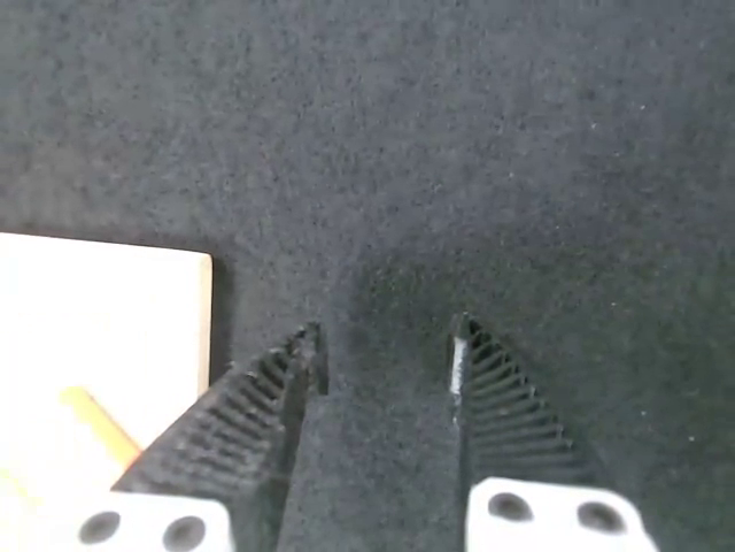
Is distance camera to pixel column 632, row 112 smaller than 6 centimetres? True or false?
False.
Is distance camera to pixel column 619, row 534 smaller than 3 centimetres? True or false?
False.
Is distance camera to pixel column 294, row 274 smaller than 30 centimetres? True or false?
True.
Is distance camera to pixel column 230, row 472 smaller than 20 centimetres? True or false?
True.
Is distance camera to pixel column 354, row 311 smaller than 27 centimetres? True or false?
True.
Is distance camera to pixel column 102, row 143 smaller than 20 centimetres? True or false?
True.
